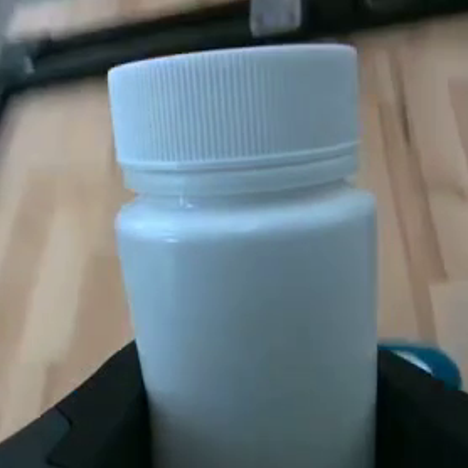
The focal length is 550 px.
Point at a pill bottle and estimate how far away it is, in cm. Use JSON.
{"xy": [244, 280], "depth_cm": 6.7}
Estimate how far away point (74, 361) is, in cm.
41.4
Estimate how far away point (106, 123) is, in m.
0.553
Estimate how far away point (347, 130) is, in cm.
7.2
